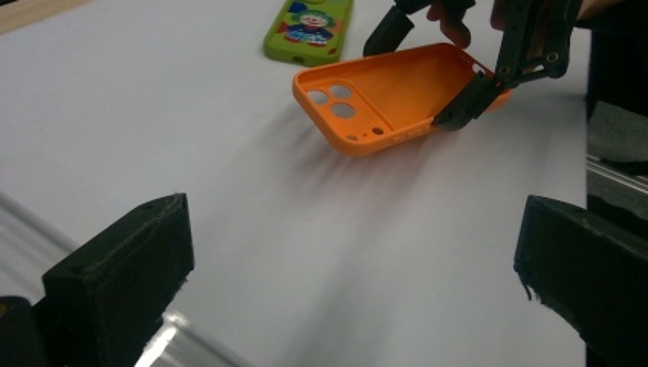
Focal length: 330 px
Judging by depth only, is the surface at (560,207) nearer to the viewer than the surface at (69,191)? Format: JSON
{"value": true}

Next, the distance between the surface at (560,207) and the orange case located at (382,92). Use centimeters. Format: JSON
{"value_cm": 17.7}

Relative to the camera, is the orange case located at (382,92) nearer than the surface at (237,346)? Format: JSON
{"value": false}

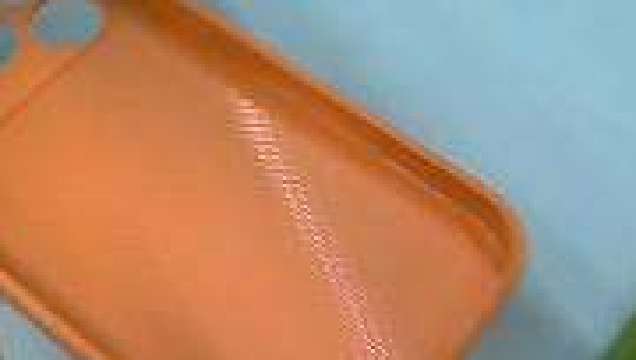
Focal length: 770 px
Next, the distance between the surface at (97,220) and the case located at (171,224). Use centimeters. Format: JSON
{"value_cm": 1.6}

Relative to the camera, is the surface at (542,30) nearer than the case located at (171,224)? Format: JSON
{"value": false}

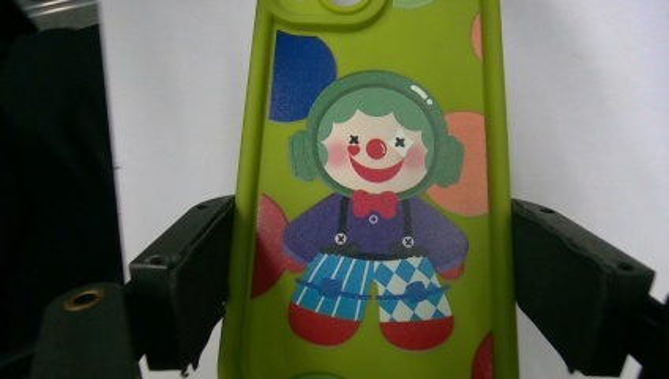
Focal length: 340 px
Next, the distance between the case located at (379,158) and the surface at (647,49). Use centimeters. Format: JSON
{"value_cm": 21.3}

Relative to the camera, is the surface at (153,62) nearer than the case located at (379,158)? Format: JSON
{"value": false}

